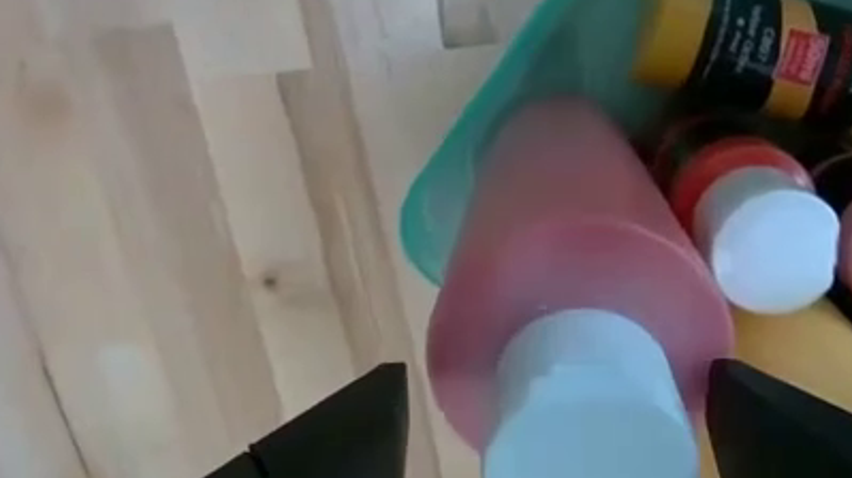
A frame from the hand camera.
wrist image vertical delta from the gripper's centerline to the pink bottle at (566,357): up: 16 mm
fingertip-to-pink bottle at (566,357) lateral offset: left: 3 mm
sensor-to-pink bottle at (566,357) distance: 86 mm
